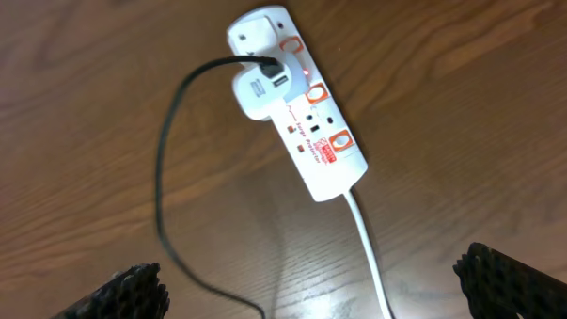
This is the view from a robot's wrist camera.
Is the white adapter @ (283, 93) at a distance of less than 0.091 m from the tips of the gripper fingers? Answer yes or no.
No

